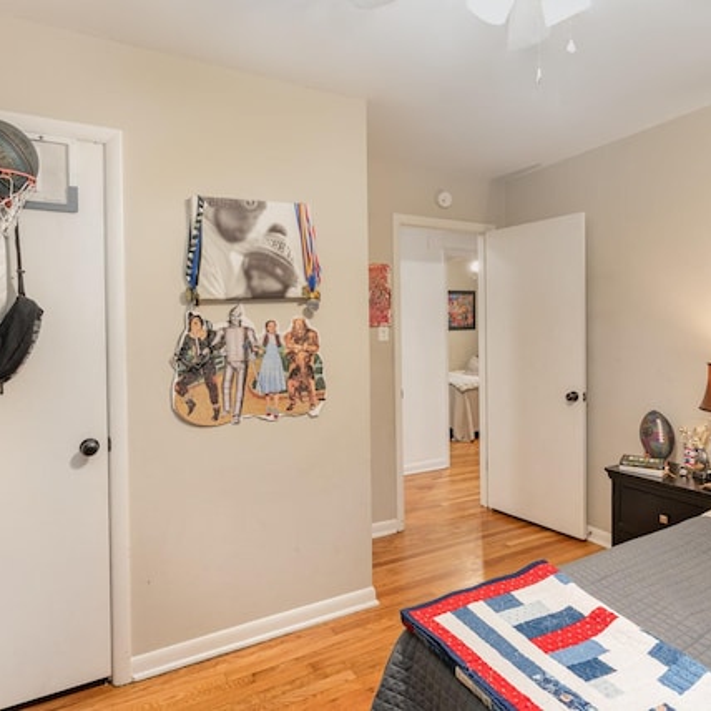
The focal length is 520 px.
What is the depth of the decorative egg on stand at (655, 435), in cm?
290.1
